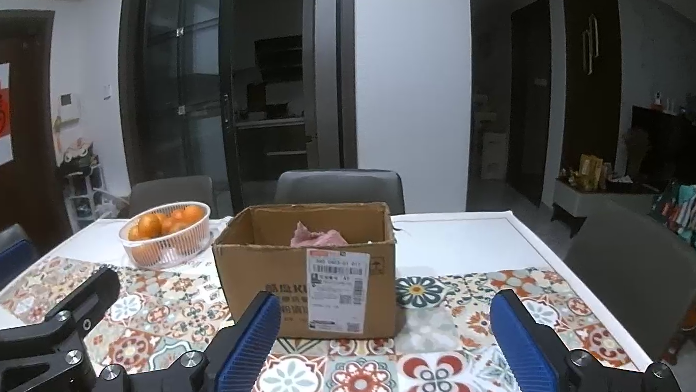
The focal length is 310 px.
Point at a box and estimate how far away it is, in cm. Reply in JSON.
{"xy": [253, 255], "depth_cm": 35.1}
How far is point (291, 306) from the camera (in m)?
0.379
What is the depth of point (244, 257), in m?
0.352
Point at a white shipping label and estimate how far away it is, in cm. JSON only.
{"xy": [335, 276], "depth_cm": 36.5}
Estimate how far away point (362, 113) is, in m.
1.518
